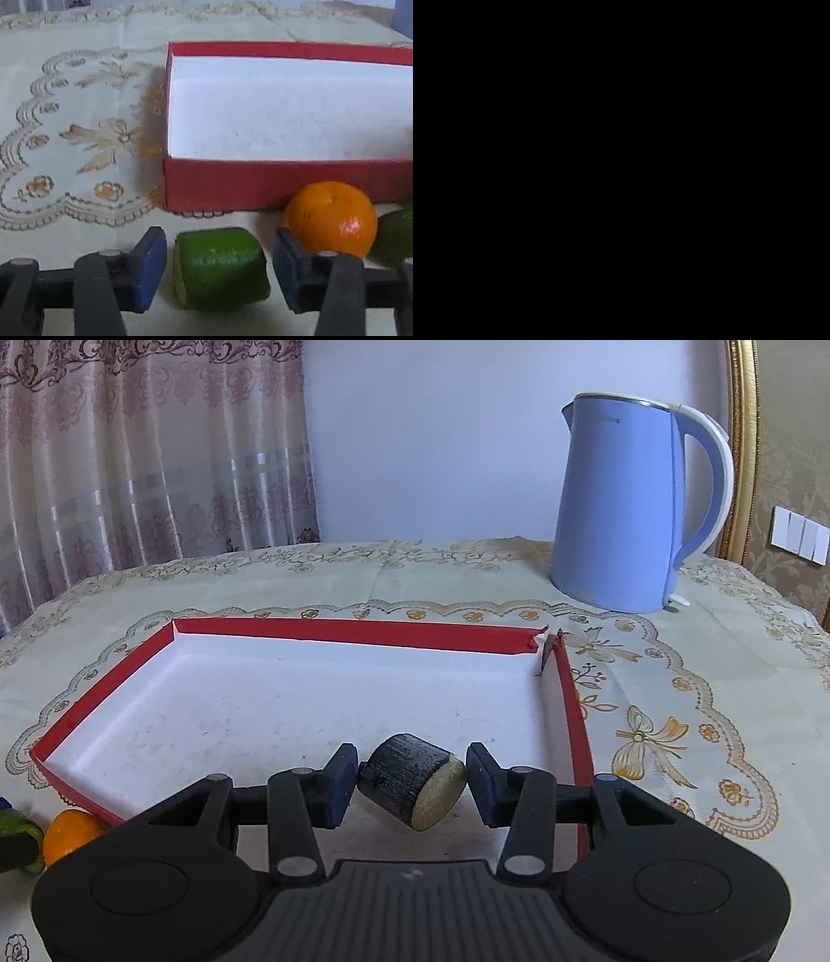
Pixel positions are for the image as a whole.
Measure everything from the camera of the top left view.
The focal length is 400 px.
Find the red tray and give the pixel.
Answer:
[367, 176]

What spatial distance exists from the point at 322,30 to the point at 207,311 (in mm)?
463

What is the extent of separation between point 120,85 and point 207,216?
18.4 centimetres

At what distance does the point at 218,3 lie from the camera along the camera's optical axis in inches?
24.31

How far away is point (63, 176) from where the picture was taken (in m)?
0.239

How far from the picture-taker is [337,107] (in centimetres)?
31.7

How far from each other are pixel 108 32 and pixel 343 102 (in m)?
0.308

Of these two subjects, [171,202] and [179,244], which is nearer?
[179,244]

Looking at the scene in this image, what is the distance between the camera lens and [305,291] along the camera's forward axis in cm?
10.3

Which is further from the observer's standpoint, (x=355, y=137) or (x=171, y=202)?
(x=355, y=137)

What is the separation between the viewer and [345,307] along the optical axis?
0.248ft

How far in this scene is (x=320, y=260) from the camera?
106mm

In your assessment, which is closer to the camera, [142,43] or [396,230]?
[396,230]

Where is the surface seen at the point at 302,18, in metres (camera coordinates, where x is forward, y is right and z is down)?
(0.566, 0.145, -0.227)

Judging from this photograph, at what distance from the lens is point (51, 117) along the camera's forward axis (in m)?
0.298

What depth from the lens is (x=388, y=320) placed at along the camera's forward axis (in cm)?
15.1

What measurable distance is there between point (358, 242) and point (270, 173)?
5.6 cm

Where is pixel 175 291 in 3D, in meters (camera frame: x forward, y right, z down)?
(0.173, -0.014, 0.055)
